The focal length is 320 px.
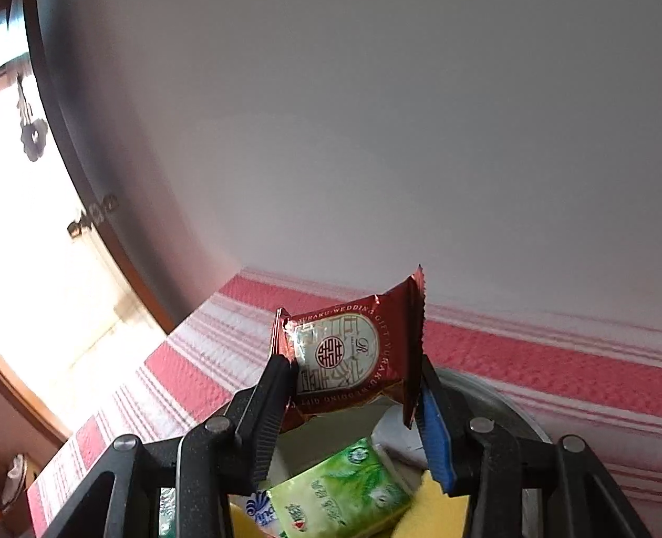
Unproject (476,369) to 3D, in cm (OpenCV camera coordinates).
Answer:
(12.5, 8.6, 25.0)

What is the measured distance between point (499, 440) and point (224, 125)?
475mm

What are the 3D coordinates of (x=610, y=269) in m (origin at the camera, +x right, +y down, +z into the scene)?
(0.248, -0.001, 0.210)

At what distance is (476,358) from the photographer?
0.851 feet

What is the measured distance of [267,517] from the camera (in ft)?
0.601

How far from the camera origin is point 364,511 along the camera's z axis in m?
0.149

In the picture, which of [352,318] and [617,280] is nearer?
[352,318]

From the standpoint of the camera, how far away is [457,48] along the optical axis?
0.192 metres

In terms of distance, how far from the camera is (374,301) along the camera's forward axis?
10.7 cm

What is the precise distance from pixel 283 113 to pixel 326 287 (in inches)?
9.15

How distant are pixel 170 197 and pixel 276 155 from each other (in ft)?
1.237

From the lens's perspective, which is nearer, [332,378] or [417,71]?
[332,378]

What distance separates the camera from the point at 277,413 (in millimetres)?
90

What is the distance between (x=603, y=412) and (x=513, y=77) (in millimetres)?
261

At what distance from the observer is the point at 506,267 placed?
287mm

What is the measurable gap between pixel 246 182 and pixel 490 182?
1.128ft

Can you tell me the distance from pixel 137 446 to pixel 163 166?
2.155ft

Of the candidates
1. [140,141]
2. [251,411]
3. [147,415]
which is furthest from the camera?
[140,141]

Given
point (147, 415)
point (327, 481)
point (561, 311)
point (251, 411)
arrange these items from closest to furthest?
point (251, 411), point (327, 481), point (561, 311), point (147, 415)

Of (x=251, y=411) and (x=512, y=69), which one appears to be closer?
(x=251, y=411)

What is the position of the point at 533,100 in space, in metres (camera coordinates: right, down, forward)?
(0.148, -0.126, 0.182)

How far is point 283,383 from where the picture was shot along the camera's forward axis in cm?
10.0

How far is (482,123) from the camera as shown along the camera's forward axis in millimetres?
221
